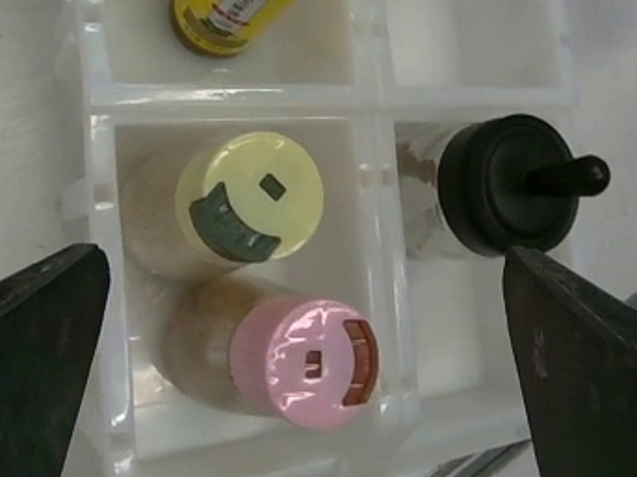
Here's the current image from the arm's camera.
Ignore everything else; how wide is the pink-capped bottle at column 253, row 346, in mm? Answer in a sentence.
A gripper closing on the pink-capped bottle at column 253, row 346 needs an opening of about 47 mm.
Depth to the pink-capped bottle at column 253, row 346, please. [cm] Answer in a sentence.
The camera is separated from the pink-capped bottle at column 253, row 346 by 26.1 cm.
